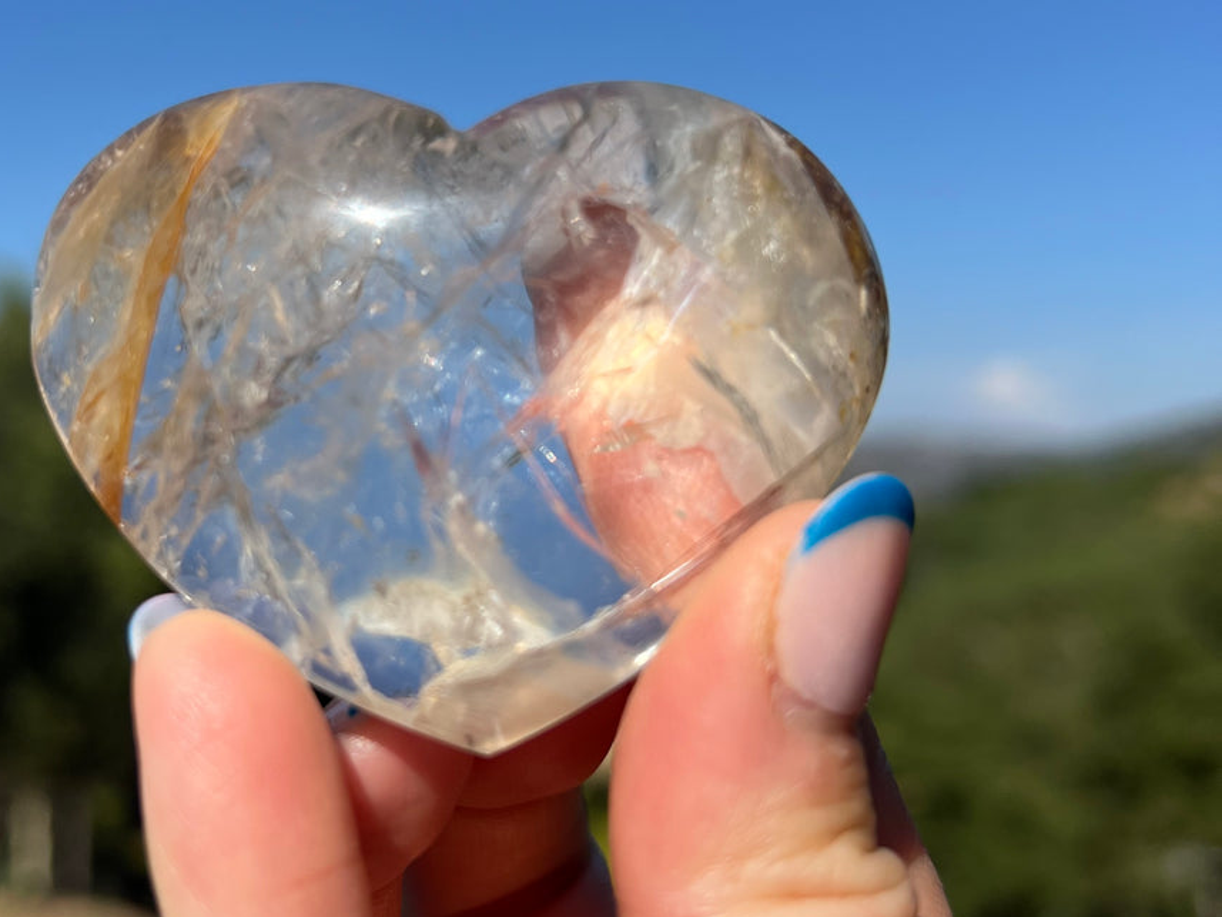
Operator: Depth to the polished quartz stone, please. Use cm.
Robot: 11.1 cm
Operator: How wide is the polished quartz stone from the gripper's point of view? Use cm.
Robot: 6.1 cm
